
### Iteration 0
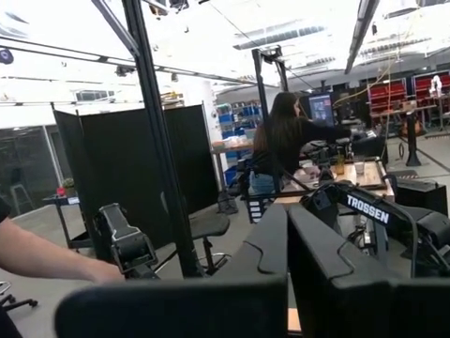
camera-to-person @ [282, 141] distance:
2.13 m.
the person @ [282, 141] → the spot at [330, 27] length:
3.12 m.
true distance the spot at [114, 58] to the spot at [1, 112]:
1.77 m.

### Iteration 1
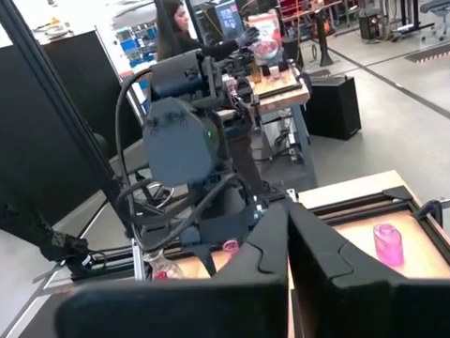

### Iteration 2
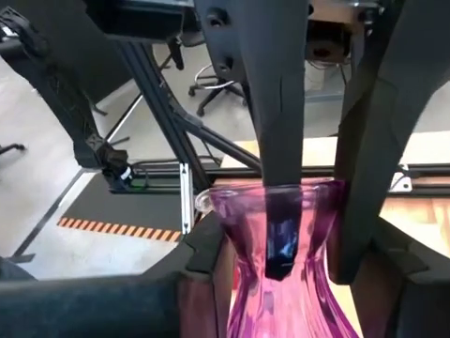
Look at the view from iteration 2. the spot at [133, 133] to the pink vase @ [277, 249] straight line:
2.64 m.

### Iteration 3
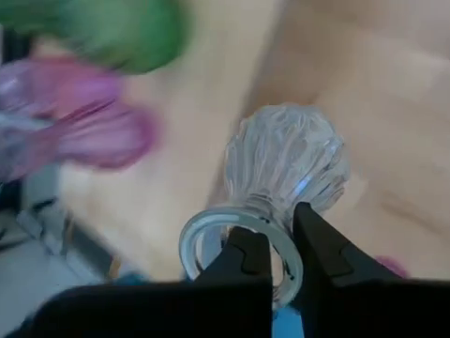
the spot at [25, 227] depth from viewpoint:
2.36 m.
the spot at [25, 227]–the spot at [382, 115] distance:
2.66 m.

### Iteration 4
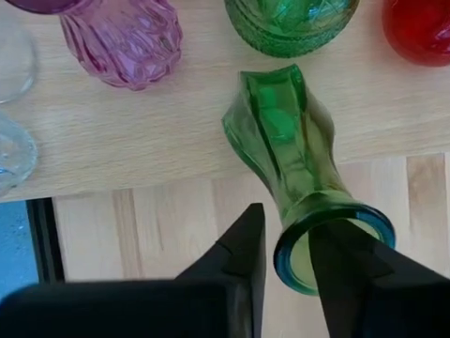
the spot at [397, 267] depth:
0.06 m.
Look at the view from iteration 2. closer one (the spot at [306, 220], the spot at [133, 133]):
The spot at [306, 220].
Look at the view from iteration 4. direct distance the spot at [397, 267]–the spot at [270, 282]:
0.34 m.
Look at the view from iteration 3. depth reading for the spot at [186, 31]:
0.24 m.
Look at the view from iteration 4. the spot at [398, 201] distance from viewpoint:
0.36 m.
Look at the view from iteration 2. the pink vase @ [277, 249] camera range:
0.08 m.
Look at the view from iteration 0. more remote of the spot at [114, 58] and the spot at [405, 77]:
The spot at [405, 77].
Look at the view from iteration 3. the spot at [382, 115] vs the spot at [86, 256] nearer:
The spot at [382, 115].
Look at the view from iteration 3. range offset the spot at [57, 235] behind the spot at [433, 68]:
1.88 m.
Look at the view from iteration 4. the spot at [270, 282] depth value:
0.38 m.
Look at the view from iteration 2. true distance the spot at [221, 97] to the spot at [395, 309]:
2.58 m.
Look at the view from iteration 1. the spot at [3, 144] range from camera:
2.71 m.
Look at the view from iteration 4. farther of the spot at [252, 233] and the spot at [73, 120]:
The spot at [73, 120].
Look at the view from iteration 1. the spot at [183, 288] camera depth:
0.04 m.
